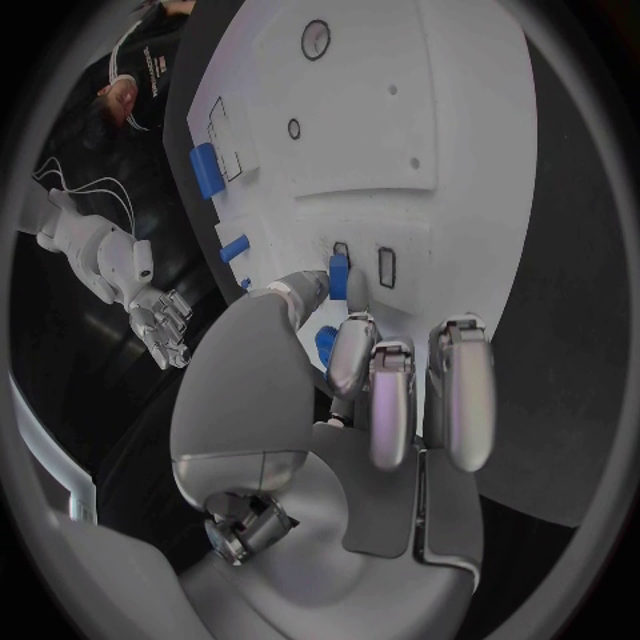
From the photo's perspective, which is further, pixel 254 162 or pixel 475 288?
pixel 254 162

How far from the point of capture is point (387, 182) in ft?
0.272

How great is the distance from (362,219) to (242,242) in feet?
0.532

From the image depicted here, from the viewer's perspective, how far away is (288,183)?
0.424 ft

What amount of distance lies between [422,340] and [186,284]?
116.6cm

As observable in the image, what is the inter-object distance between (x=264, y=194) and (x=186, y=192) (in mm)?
379

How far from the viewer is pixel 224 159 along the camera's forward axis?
0.492ft

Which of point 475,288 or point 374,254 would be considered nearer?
point 475,288

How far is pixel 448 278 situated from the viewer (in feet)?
0.303

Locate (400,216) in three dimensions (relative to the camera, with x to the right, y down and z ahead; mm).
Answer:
(46, -49, 93)

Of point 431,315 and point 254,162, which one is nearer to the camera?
point 431,315

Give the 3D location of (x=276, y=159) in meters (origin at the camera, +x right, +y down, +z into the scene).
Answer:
(-0.040, -0.113, 0.131)

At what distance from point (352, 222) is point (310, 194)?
3.8 centimetres

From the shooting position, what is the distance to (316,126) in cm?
8.9

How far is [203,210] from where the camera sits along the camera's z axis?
0.318m

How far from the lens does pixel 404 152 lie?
0.227 ft

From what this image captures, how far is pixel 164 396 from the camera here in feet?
2.570

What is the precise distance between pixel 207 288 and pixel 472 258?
1.279m

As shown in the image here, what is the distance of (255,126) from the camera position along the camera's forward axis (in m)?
0.123

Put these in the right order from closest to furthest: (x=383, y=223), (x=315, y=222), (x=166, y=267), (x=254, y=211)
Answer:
(x=383, y=223)
(x=315, y=222)
(x=254, y=211)
(x=166, y=267)

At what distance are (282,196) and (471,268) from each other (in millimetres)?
158

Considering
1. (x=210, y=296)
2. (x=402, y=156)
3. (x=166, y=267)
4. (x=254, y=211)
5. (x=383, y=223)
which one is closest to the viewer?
(x=402, y=156)

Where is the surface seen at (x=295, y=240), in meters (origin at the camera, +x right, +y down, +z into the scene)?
(-0.025, -0.059, 0.158)
